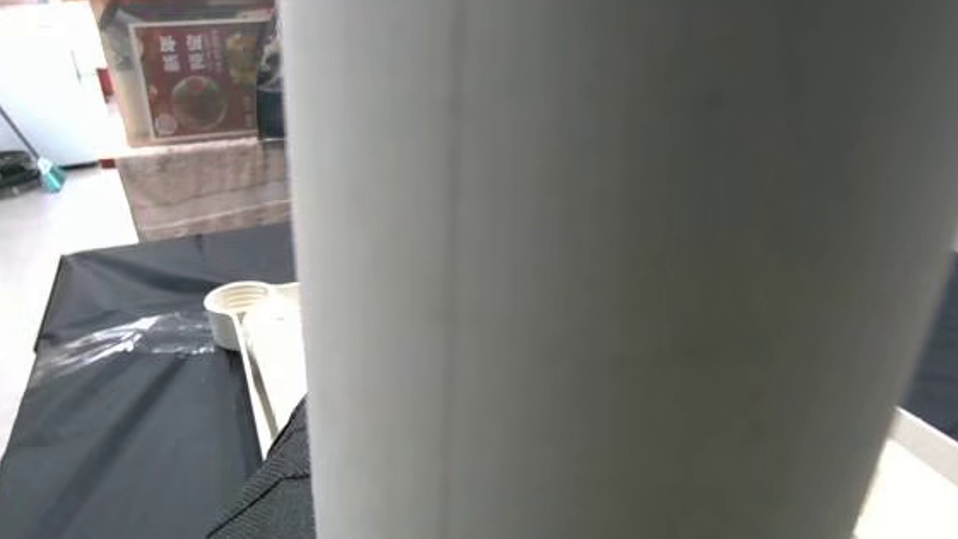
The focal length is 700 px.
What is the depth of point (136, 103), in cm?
116.7
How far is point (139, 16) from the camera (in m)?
1.10
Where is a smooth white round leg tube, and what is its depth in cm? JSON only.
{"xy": [632, 154], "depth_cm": 3.9}
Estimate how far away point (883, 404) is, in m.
0.05
